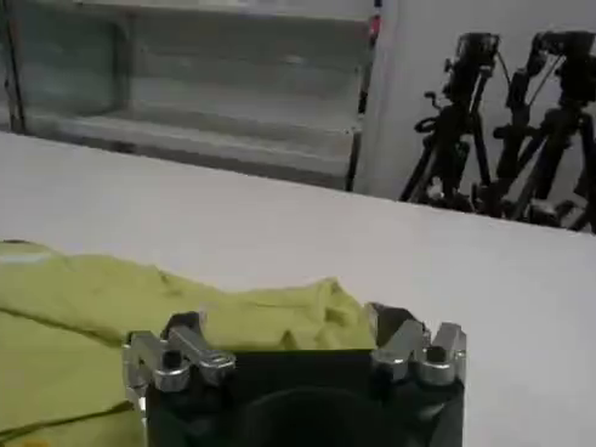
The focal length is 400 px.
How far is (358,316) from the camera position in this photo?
0.29 meters

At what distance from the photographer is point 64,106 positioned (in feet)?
4.11

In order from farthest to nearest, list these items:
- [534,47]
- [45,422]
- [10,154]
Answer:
1. [534,47]
2. [10,154]
3. [45,422]

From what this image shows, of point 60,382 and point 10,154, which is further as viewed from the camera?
point 10,154

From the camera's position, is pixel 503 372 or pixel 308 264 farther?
pixel 308 264

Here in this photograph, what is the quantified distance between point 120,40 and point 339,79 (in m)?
0.81

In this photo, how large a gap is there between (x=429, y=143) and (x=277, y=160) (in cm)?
44.5

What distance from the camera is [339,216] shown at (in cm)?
50.2

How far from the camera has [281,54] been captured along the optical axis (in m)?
1.34

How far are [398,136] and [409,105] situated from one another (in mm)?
109

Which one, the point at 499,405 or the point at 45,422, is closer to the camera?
the point at 45,422

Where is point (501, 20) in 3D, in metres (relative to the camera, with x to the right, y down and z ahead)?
(0.661, -0.659, 1.334)

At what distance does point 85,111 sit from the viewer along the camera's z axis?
134.7 cm

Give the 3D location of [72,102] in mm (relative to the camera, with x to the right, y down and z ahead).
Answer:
(-736, -393, 1279)

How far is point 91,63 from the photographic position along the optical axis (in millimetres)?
1336

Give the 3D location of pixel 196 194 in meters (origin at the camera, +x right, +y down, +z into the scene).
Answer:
(-0.134, -0.037, 0.523)

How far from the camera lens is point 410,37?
4.505 ft

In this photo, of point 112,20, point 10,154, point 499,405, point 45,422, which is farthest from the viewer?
point 112,20

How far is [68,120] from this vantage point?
121.6cm

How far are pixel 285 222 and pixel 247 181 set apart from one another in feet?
0.52

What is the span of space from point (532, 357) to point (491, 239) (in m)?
0.22

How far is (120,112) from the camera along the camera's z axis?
4.705 ft

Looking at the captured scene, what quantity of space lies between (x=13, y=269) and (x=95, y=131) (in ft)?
3.30
